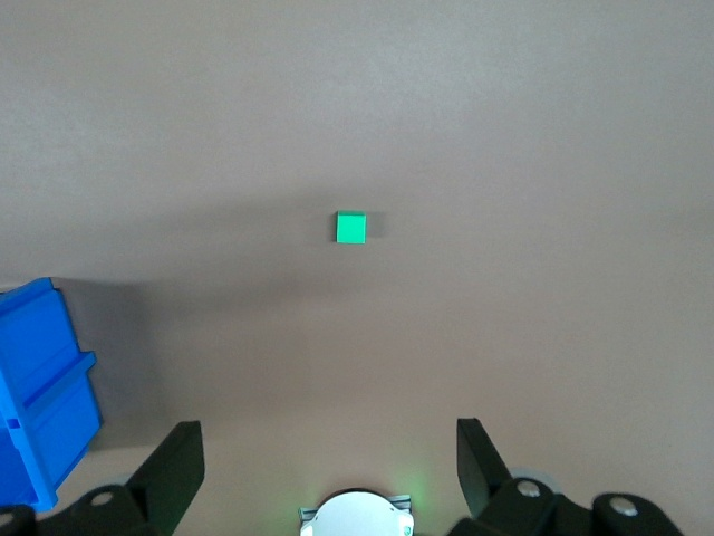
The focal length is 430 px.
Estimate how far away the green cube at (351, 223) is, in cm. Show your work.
Actual size ~ 3.7 cm
Opposite edges: (351, 212), (351, 242)
Size in pixels = 242 - 212 = 30 px
Distance from the camera = focal length * actual size / size in pixels = 430 * 3.7 / 30 = 53.0 cm
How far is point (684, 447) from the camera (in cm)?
68.2
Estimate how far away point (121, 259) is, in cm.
57.2
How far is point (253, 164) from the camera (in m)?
0.539
